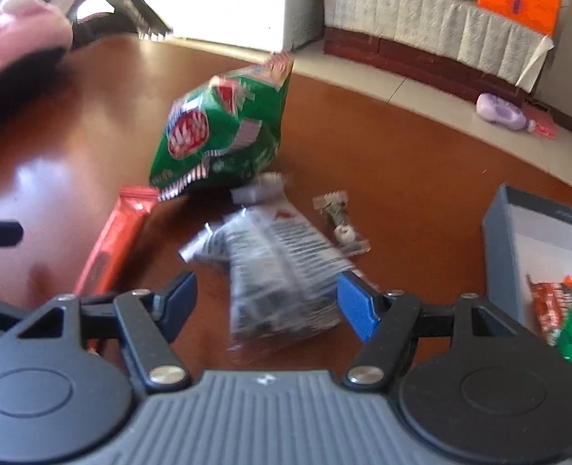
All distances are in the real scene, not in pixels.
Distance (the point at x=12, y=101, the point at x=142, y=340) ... 20.7 in
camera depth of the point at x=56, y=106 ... 13.9 in
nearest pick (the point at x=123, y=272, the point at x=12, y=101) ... The point at x=123, y=272
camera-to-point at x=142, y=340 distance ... 2.7 in
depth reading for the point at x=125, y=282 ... 7.8 in
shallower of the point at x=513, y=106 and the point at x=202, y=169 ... The point at x=202, y=169
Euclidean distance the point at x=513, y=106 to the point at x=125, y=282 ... 70.9 in
